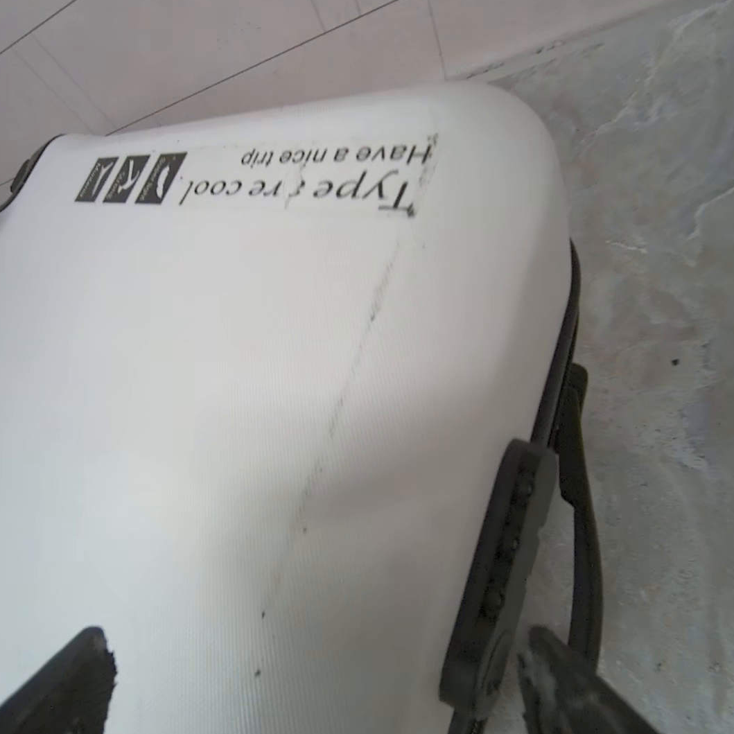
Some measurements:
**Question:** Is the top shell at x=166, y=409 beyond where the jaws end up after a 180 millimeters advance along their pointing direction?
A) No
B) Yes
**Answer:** A

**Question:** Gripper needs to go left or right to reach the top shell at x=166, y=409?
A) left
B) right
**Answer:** A

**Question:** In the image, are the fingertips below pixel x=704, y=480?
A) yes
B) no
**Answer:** A

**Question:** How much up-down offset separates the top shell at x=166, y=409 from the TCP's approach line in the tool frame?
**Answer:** 6 millimeters up.

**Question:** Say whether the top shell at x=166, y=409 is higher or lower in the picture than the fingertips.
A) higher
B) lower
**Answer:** A

